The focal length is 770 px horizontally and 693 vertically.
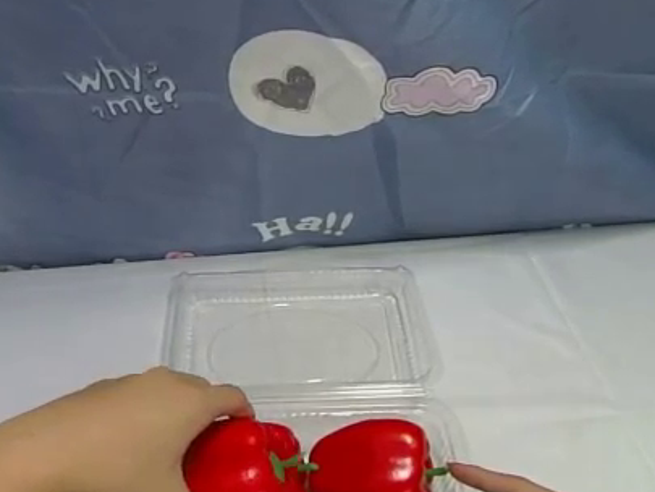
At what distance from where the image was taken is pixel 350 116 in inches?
24.43

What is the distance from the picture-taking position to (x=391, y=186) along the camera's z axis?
0.72m

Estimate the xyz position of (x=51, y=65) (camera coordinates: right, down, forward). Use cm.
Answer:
(-21.1, -15.3, 56.5)

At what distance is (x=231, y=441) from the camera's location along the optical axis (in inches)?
18.10

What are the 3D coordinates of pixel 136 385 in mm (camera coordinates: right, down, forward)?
(-105, 84, 425)

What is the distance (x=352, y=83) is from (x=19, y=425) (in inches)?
14.03

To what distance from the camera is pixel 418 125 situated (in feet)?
2.08

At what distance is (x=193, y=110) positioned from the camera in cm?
61.4

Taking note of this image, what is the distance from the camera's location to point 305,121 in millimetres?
631

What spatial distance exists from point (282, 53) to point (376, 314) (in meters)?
0.29

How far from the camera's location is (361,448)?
1.872 feet

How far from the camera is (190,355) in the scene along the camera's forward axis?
68.2cm

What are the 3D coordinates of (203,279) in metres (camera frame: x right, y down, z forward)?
(-0.120, 0.034, 0.736)

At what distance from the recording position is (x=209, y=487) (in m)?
0.44
